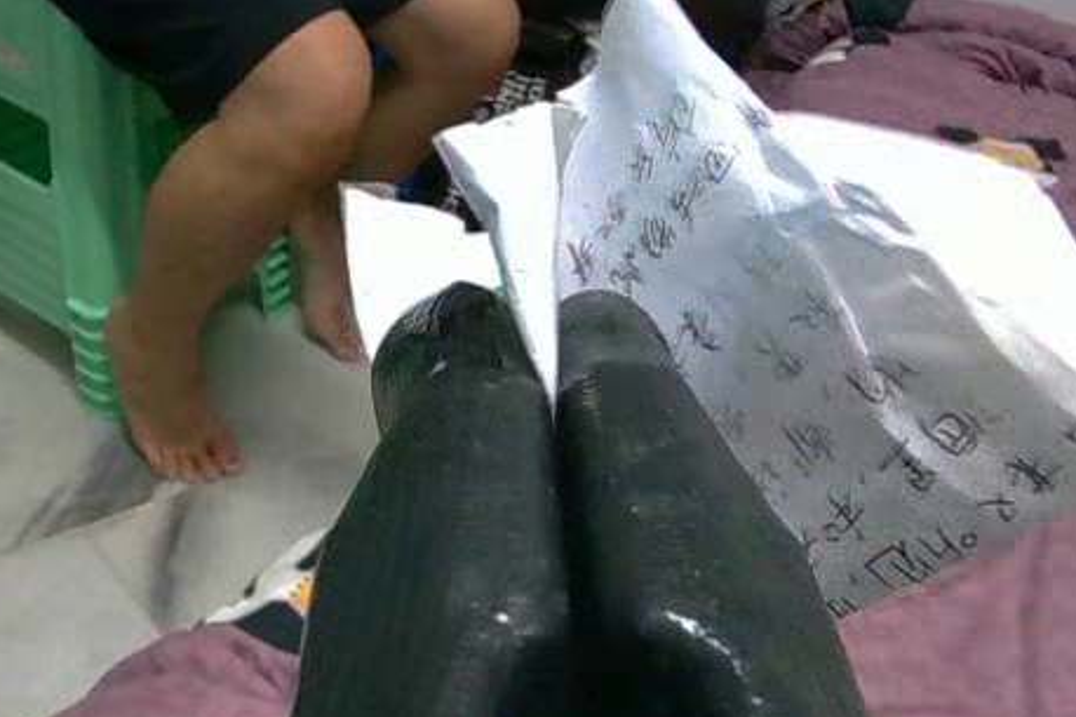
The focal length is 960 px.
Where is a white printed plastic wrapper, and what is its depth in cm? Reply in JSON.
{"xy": [886, 318], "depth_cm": 9.2}
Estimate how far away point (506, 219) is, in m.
0.096
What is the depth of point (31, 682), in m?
0.887
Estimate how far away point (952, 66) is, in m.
1.143
